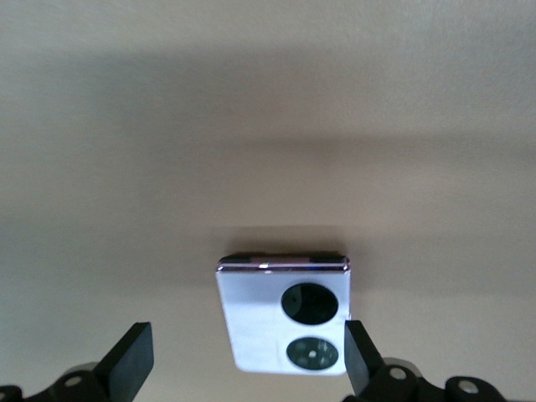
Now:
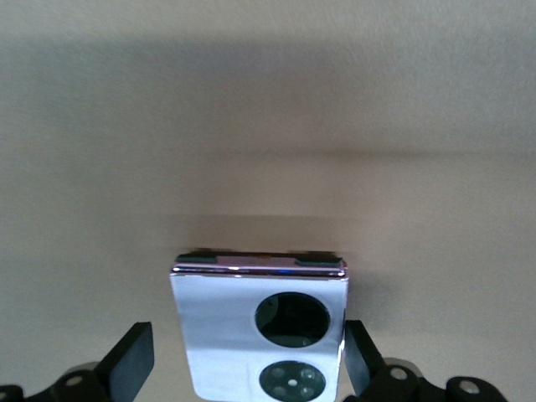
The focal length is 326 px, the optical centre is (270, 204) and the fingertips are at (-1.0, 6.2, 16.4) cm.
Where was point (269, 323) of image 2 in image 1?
[292, 307]
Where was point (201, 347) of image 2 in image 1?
[240, 328]
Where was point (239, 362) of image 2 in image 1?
[270, 339]
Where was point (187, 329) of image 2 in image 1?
[229, 314]
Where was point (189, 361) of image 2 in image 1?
[231, 339]
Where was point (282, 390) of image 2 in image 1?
[304, 361]
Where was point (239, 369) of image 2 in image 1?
[270, 345]
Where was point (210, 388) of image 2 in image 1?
[248, 360]
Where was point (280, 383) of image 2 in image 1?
[303, 355]
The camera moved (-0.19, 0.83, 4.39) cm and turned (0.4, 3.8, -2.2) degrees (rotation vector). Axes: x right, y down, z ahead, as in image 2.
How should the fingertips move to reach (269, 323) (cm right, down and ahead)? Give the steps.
In image 1: (292, 307)
Lens distortion: small
Without the rotation = (292, 307) rotated by (-0.4, -3.8, 2.2) degrees = (266, 310)
Disparity in y = 310 - 323 = -13 px
Pixels from centre = 310 - 204 = 106 px
Depth = (focal length * move down - pixels from centre * move ahead) / disparity = (326 * 0.83 - 106 * 4.39) / (-13) = (270.58 - 465.34) / (-13) = -194.76 / (-13) = 15.0 cm
Right of the camera = (x - centre x) * depth / focal length = (269 - 270) * 15.0 / 326 = 0.0 cm
Down from the camera = (y - centre y) * depth / focal length = (323 - 204) * 15.0 / 326 = 5.5 cm
Offset = (right, down, depth) - fingertips = (0.0, 5.5, 15.0) - (-1.0, 6.2, 16.4) = (1.0, -0.7, -1.4) cm
Would closing now pinch that exact spot? yes
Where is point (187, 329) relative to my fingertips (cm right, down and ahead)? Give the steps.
In image 1: (229, 314)
Lens distortion: small
Without the rotation = (229, 314) rotated by (-0.4, -3.8, 2.2) degrees = (202, 316)
Disparity in x = 202 - 187 = 15 px
Pixels from centre = 202 - 270 = -68 px
Depth = (focal length * move right - pixels from centre * move ahead) / disparity = (326 * (-0.19) - (-68) * 4.39) / 15 = (-61.94 - (-298.52)) / 15 = 236.58 / 15 = 15.8 cm
Right of the camera = (x - centre x) * depth / focal length = (187 - 270) * 15.8 / 326 = -4.0 cm
Down from the camera = (y - centre y) * depth / focal length = (329 - 204) * 15.8 / 326 = 6.1 cm
Offset = (right, down, depth) - fingertips = (-4.0, 6.1, 15.8) - (-1.0, 6.2, 16.4) = (-3.0, -0.1, -0.6) cm
Would closing now pinch that exact spot? maybe
